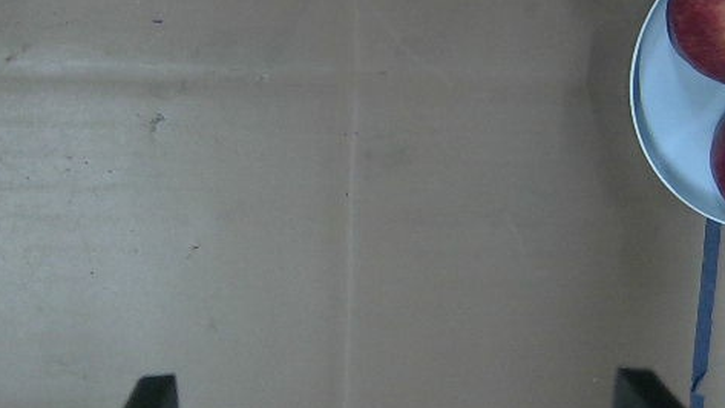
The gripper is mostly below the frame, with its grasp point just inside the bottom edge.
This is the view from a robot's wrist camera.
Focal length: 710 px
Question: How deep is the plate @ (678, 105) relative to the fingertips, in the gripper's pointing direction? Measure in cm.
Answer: 28 cm

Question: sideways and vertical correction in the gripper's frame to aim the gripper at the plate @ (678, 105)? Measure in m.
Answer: right by 0.19 m; up by 0.05 m

